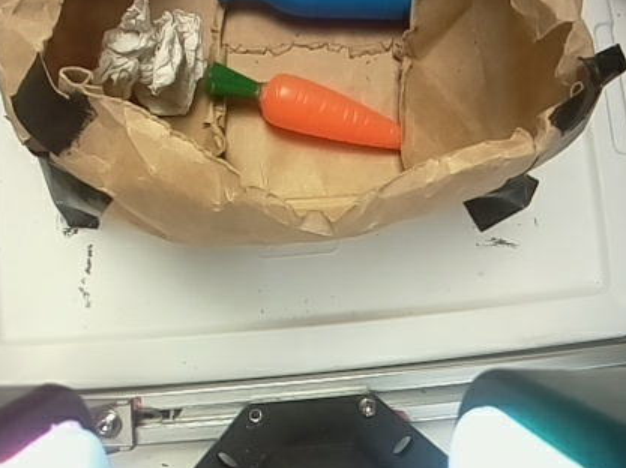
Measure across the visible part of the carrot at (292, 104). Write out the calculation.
Actual size ≈ 11.0 cm
Edge pixels: (208, 76), (400, 140)
Apparent size = √((400 − 208)² + (140 − 76)²) = 202 px
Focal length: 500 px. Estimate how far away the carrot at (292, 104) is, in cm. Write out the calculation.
Distance = focal length × actual size / apparent size = 500 × 11.0 / 202 = 27.2 cm
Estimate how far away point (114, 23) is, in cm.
29.0
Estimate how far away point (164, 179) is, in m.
0.163
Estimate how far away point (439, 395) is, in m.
0.266
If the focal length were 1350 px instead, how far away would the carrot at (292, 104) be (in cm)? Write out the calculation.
Distance = focal length × actual size / apparent size = 1350 × 11.0 / 202 = 73.5 cm
